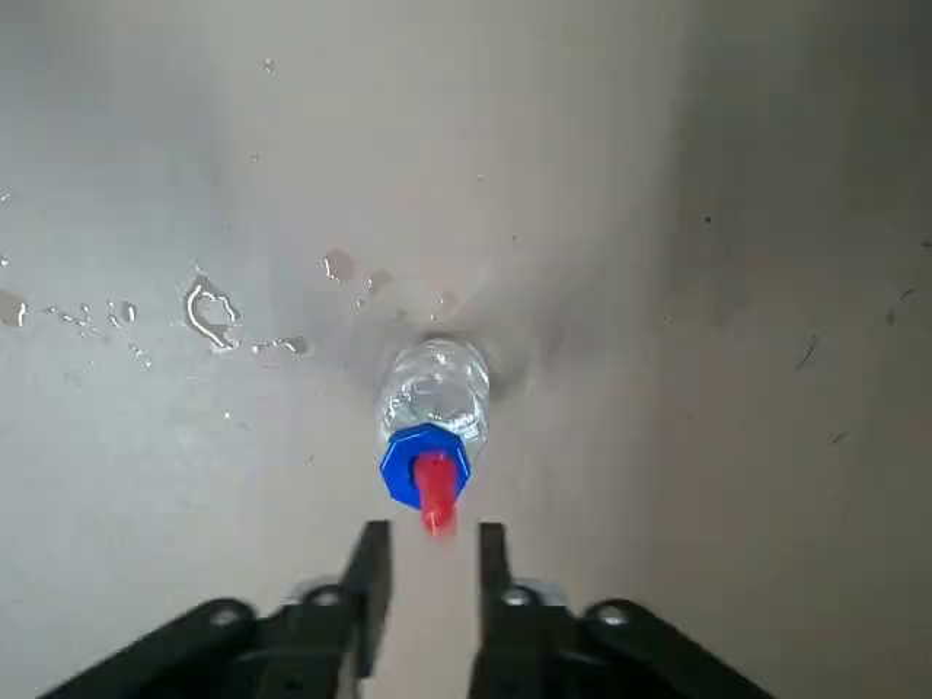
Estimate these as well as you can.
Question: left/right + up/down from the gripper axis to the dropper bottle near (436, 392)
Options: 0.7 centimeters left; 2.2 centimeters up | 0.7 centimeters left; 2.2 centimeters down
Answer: 0.7 centimeters left; 2.2 centimeters up

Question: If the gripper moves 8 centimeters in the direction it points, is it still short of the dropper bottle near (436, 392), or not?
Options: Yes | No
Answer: Yes

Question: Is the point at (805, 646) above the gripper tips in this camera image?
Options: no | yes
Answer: no

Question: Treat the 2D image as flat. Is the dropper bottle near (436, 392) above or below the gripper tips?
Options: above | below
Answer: above

